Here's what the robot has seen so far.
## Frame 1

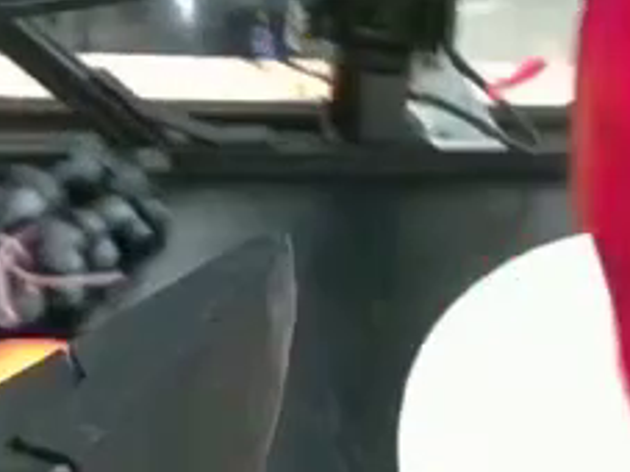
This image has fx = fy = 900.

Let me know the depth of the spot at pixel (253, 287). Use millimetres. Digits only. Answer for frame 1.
94
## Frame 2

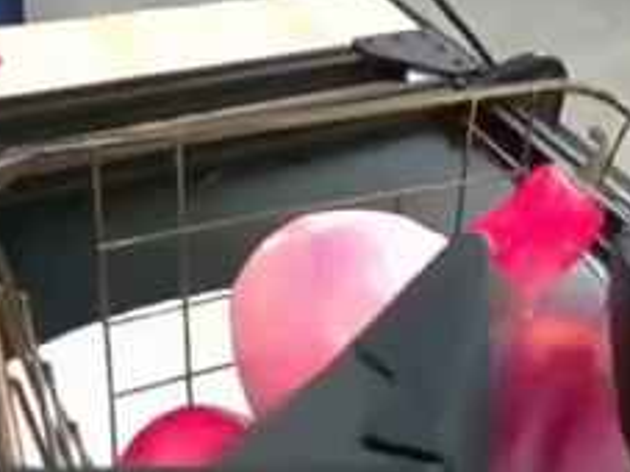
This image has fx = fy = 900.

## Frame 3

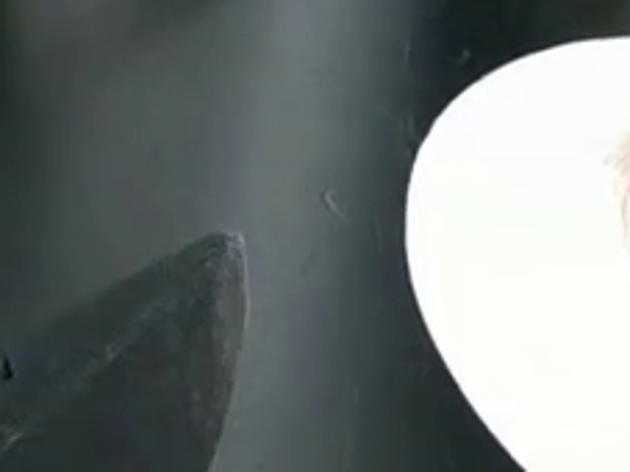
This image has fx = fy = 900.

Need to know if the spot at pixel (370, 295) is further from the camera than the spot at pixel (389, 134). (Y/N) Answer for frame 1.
N
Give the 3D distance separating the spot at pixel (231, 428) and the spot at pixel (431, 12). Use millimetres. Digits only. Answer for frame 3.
302
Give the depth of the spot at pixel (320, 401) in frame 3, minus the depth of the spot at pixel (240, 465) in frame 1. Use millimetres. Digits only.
239
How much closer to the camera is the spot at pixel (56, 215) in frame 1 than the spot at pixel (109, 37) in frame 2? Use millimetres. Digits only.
100
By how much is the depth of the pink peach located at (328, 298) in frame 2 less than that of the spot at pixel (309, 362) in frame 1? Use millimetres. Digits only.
169
